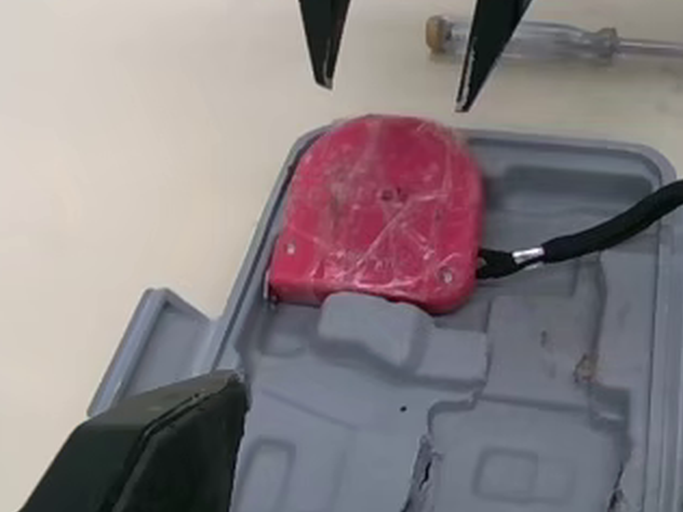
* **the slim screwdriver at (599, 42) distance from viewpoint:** 12 in
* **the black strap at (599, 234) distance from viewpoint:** 9 in
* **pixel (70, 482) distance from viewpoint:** 3 in
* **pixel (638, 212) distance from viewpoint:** 9 in
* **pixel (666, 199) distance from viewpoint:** 9 in
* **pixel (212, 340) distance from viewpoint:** 9 in
